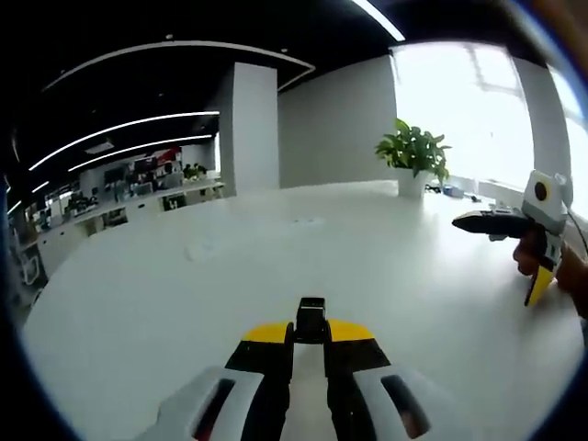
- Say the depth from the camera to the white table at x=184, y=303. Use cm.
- Around 17.7cm.
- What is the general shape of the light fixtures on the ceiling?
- Long, thin strips
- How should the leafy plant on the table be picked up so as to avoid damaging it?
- By its pot, kept upright
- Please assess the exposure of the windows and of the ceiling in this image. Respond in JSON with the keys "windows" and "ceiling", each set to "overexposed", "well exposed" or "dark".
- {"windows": "overexposed", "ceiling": "dark"}
